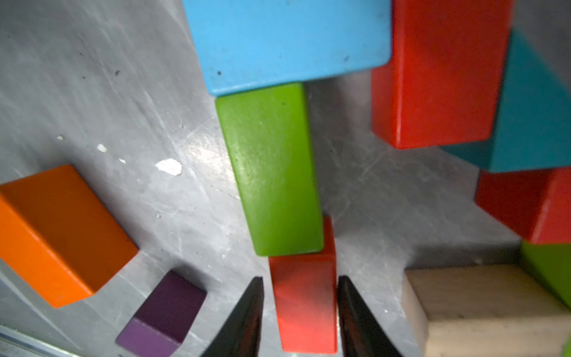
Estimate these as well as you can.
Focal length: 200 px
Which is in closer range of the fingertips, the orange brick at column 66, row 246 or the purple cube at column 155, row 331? the purple cube
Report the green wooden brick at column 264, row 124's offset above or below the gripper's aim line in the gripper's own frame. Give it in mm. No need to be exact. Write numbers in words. seventy-two millimetres up
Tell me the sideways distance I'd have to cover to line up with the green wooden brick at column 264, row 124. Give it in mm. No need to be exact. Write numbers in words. nine millimetres to the left
